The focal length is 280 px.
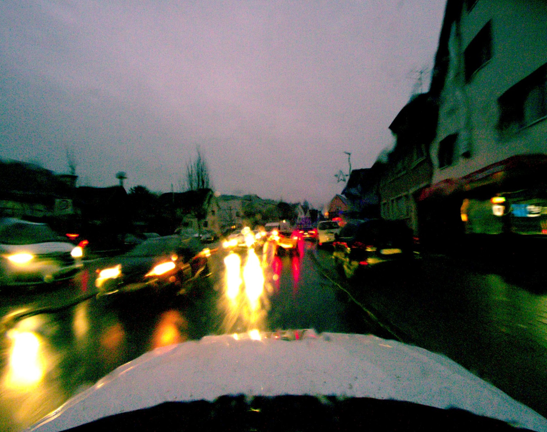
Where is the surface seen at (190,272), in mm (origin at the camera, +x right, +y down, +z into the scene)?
(-2149, 1464, 7276)

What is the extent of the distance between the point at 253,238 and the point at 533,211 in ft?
50.0

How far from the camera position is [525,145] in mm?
7547

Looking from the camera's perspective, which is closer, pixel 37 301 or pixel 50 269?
pixel 37 301

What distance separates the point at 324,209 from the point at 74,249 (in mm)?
29542

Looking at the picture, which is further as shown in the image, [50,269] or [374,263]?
[50,269]

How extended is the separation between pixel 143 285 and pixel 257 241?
13957 millimetres

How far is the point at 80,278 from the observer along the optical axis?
8.27m

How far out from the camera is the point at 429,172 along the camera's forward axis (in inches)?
569

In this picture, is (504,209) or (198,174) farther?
(198,174)

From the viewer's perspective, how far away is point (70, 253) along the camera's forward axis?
8.40m

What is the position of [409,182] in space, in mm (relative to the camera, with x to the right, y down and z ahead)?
(8731, -2127, 17630)

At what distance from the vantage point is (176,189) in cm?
2198

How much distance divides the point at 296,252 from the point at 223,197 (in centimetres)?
5522

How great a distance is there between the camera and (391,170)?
868 inches

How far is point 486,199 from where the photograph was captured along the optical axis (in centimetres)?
955

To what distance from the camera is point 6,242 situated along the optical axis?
7528mm

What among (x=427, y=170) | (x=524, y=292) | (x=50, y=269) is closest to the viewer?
(x=524, y=292)

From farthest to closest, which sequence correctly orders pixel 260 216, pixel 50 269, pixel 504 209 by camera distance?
pixel 260 216 → pixel 504 209 → pixel 50 269

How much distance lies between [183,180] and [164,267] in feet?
53.4

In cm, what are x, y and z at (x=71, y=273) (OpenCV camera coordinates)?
(-584, 167, 825)

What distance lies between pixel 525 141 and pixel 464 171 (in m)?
3.25

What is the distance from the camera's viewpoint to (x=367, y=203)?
30.6 meters
